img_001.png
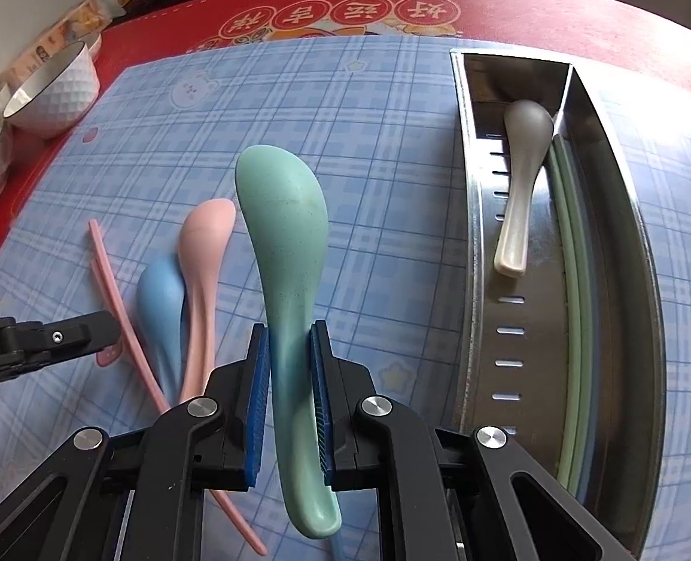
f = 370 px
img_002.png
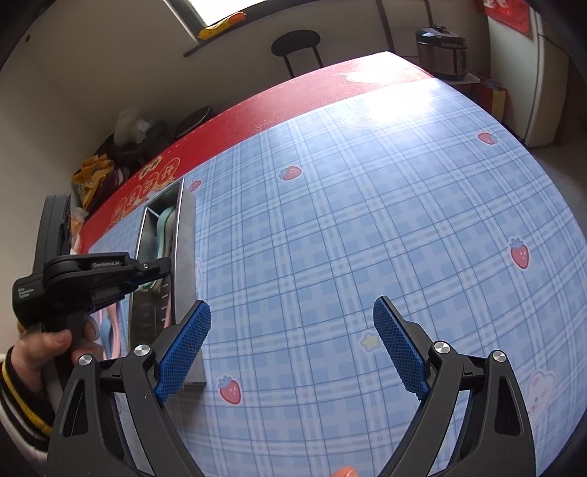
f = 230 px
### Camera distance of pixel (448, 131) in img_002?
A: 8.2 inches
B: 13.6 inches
A: 8.2 inches

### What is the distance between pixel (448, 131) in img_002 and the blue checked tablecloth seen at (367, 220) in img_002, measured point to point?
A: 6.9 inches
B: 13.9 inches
A: 6.9 inches

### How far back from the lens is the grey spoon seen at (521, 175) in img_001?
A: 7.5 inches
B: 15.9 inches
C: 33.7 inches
A: 7.5 inches

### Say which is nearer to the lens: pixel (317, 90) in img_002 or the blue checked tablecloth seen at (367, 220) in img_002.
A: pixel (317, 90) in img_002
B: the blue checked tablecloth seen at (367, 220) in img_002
B: the blue checked tablecloth seen at (367, 220) in img_002

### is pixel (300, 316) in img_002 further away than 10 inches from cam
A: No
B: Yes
A: No

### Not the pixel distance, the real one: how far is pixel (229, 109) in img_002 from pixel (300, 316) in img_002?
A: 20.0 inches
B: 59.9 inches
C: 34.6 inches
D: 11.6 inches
A: 20.0 inches

